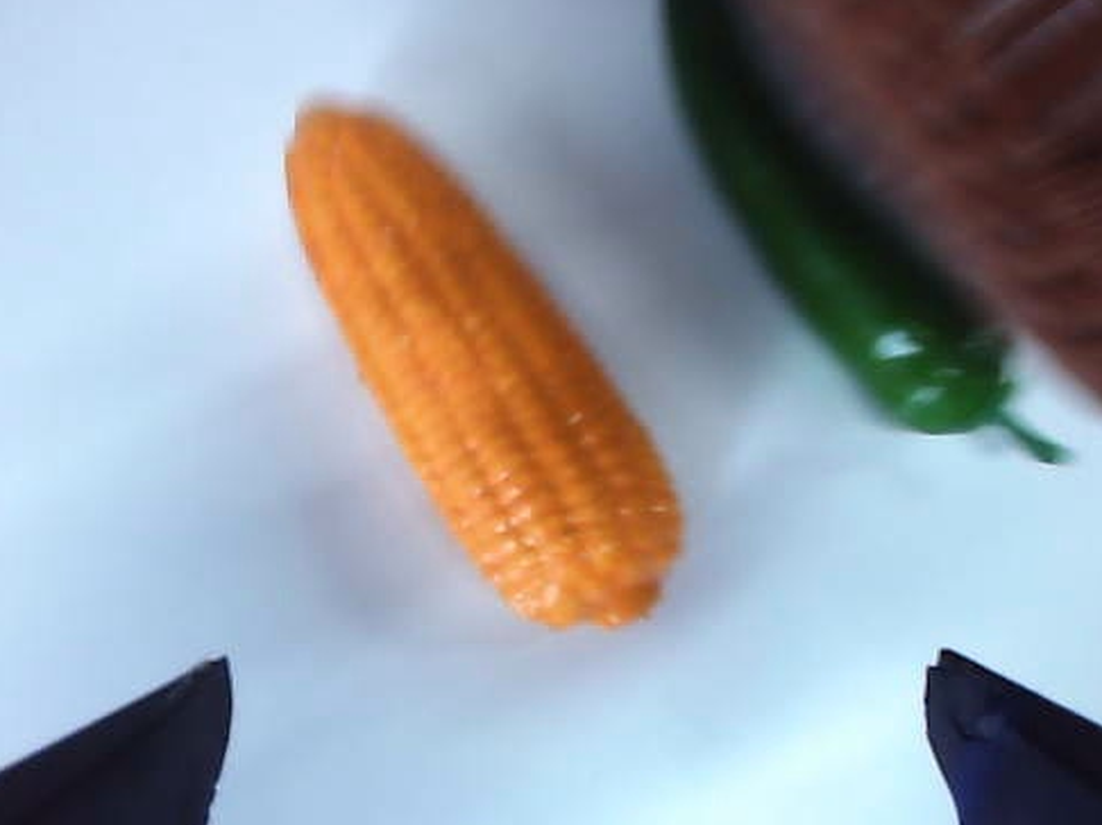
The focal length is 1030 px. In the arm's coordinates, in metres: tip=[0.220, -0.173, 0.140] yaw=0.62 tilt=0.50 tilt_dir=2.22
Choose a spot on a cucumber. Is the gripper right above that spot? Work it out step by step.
Cucumber: pixel (815, 245)
Going straight down, the gripper lands at: (593, 662)
Gap right in the image ≈ 0.052 m
Gap up in the image ≈ 0.095 m
Image right, in the arm's axes = (cos(yaw), sin(yaw)) = (cos(0.62), sin(0.62)) = (0.814, 0.581)
Image up, in the arm's axes = (-sin(yaw), cos(yaw)) = (-0.581, 0.814)
Move = gap right · image right + gap up · image up = 0.052 · (0.814, 0.581) + 0.095 · (-0.581, 0.814) = (-0.013, 0.108) m
Target = tip + move = (0.220, -0.173) + (-0.013, 0.108) = (0.207, -0.065) m
Length of the move = √((-0.013)² + 0.108²) = 0.109 m
Lined up (within 0.02 m)? 0.109 ≥ 0.02, so no
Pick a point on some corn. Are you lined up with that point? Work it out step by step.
Corn: pixel (481, 366)
Going straight down, the gripper lands at: (593, 662)
Gap right in the image ≈ -0.021 m
Gap up in the image ≈ 0.060 m
Image right, in the arm's axes = (cos(yaw), sin(yaw)) = (cos(0.62), sin(0.62)) = (0.814, 0.581)
Image up, in the arm's axes = (-sin(yaw), cos(yaw)) = (-0.581, 0.814)
Move = gap right · image right + gap up · image up = -0.021 · (0.814, 0.581) + 0.060 · (-0.581, 0.814) = (-0.052, 0.037) m
Target = tip + move = (0.220, -0.173) + (-0.052, 0.037) = (0.168, -0.136) m
Length of the move = √((-0.052)² + 0.037²) = 0.064 m
Lined up (within 0.02 m)? 0.064 ≥ 0.02, so no
